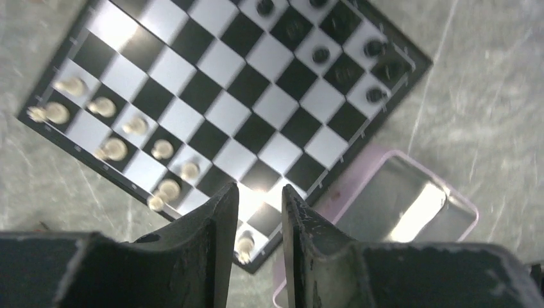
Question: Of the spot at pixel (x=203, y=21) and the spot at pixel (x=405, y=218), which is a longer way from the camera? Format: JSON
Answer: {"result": "spot at pixel (x=405, y=218)"}

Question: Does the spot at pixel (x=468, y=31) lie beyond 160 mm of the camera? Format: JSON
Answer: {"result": true}

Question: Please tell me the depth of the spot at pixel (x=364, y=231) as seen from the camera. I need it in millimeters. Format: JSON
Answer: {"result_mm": 308}

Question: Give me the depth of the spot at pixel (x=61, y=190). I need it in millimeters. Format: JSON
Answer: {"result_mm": 290}

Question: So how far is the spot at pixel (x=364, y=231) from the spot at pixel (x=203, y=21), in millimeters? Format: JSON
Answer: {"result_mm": 269}

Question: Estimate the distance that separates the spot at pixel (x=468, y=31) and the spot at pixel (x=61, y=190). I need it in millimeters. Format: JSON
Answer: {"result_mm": 446}

